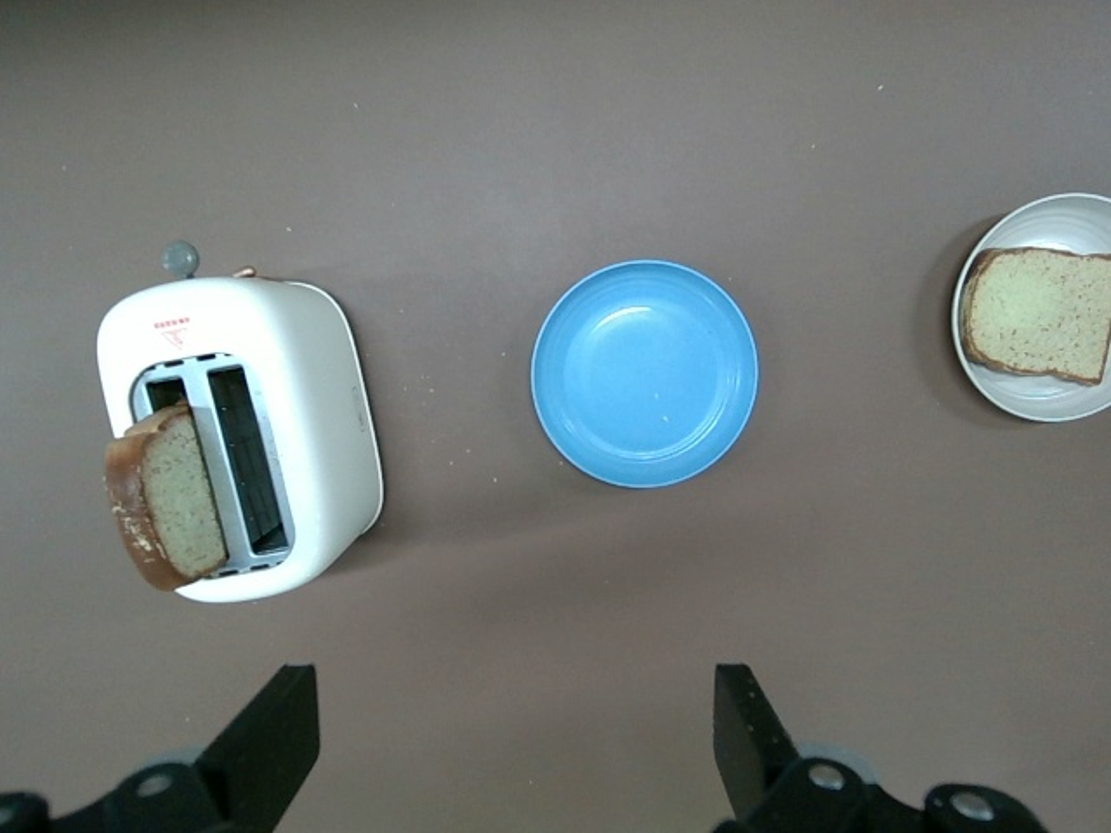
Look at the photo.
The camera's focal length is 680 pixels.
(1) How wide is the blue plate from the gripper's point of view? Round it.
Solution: 20 centimetres.
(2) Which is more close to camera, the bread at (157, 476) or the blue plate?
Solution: The bread.
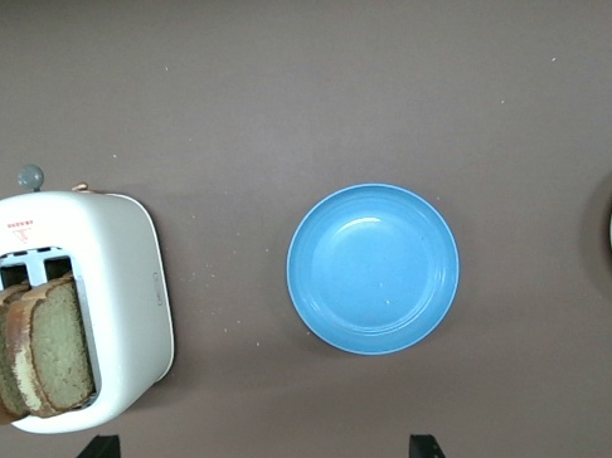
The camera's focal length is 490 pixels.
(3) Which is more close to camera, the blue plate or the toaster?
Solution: The toaster.
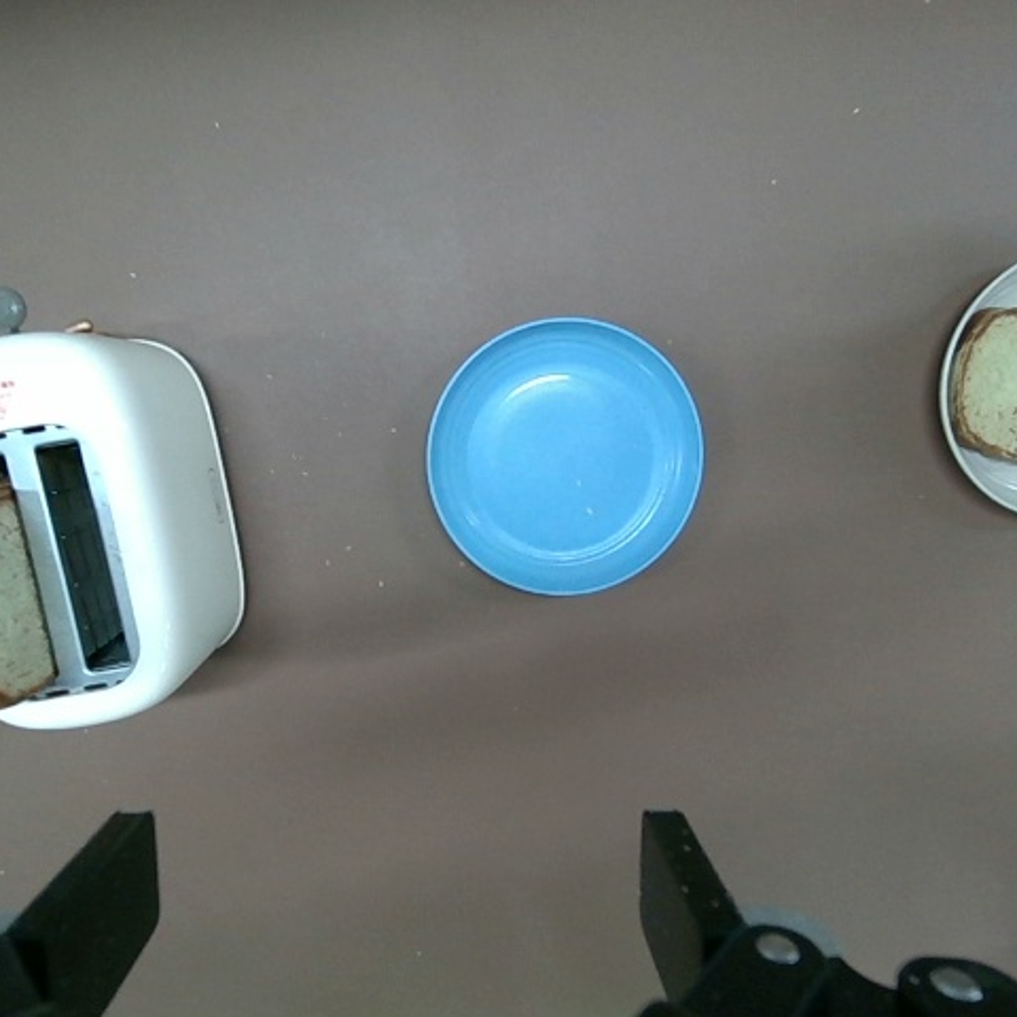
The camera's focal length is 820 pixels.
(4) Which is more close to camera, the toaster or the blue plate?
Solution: The toaster.
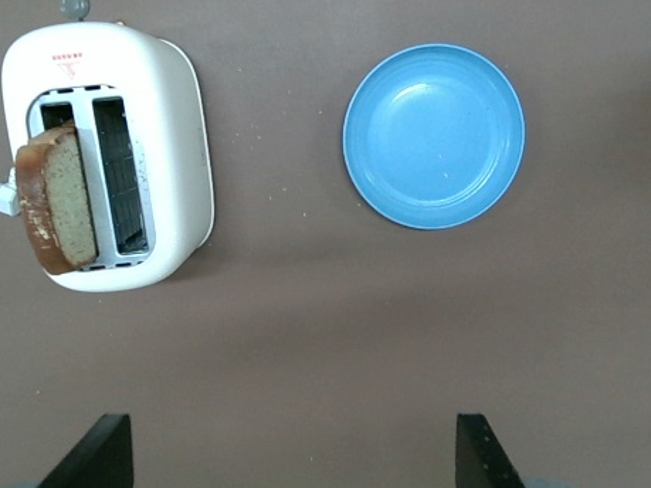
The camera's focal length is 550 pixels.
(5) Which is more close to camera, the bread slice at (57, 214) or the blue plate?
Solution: The bread slice.
